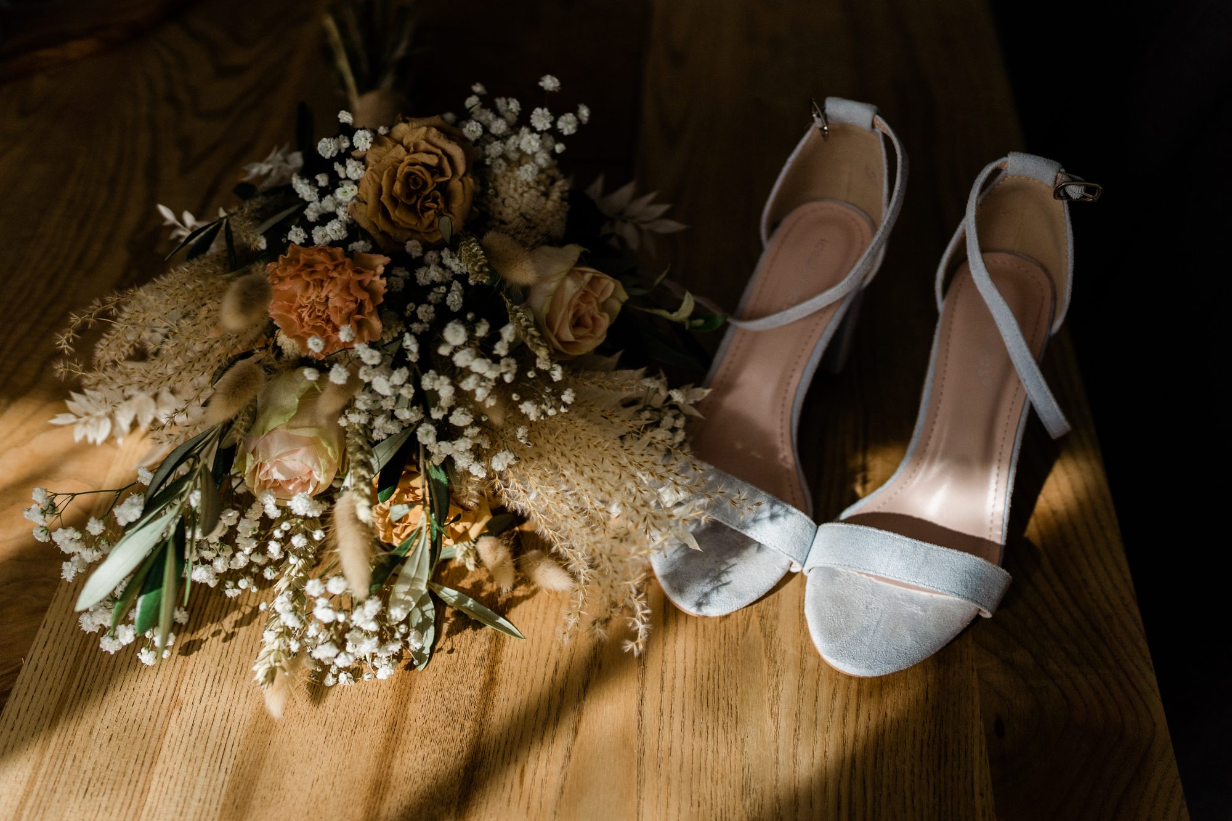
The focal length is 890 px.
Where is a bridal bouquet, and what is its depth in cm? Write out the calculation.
Pixel: (385, 402)
Edges: (55, 545), (661, 279)
Apparent size = sqrt((661 - 55)^2 + (545 - 279)^2) = 662 px
Actual size ≈ 25.2 cm
Distance = focal length * actual size / apparent size = 890 * 25.2 / 662 = 33.9 cm
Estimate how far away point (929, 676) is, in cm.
37.7
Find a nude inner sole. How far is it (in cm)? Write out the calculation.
Pixel: (968, 417)
Edges: (934, 542), (1015, 257)
Apparent size = sqrt((1015 - 934)^2 + (542 - 257)^2) = 296 px
Actual size ≈ 14.0 cm
Distance = focal length * actual size / apparent size = 890 * 14.0 / 296 = 42.1 cm
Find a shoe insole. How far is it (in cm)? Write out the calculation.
Pixel: (778, 353)
Edges: (702, 547), (828, 200)
Apparent size = sqrt((828 - 702)^2 + (547 - 200)^2) = 369 px
Actual size ≈ 18.0 cm
Distance = focal length * actual size / apparent size = 890 * 18.0 / 369 = 43.4 cm
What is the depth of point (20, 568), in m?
0.392
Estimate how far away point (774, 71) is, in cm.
53.8
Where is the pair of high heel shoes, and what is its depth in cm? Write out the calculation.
Pixel: (958, 423)
Edges: (825, 659), (894, 137)
Apparent size = sqrt((894 - 825)^2 + (659 - 137)^2) = 527 px
Actual size ≈ 24.6 cm
Distance = focal length * actual size / apparent size = 890 * 24.6 / 527 = 41.5 cm
